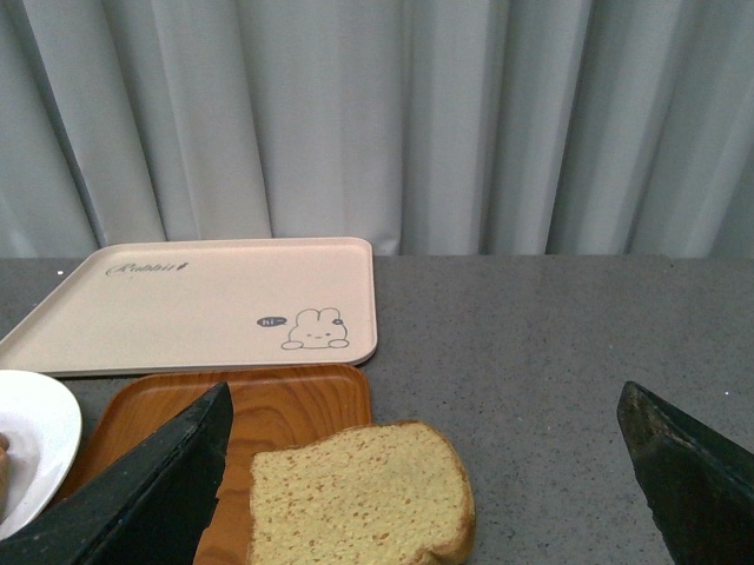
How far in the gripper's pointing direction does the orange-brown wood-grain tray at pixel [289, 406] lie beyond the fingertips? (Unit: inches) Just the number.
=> 8.7
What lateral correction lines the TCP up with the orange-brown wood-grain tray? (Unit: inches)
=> 3.3 left
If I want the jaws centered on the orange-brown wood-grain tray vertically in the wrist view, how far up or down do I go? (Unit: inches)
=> 8.7 down
